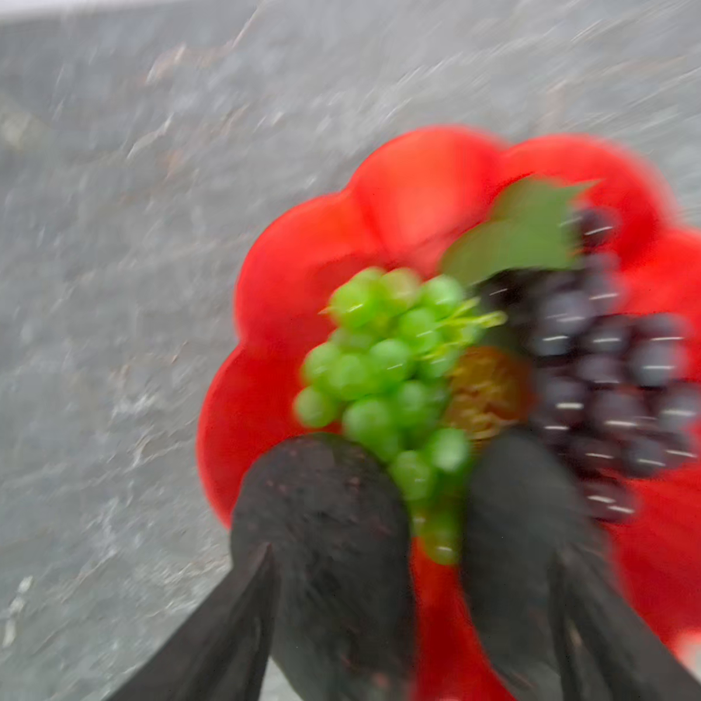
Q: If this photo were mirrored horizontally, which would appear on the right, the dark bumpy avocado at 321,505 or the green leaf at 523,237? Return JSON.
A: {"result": "the dark bumpy avocado"}
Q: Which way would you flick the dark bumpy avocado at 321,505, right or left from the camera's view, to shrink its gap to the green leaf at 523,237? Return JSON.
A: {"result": "right"}
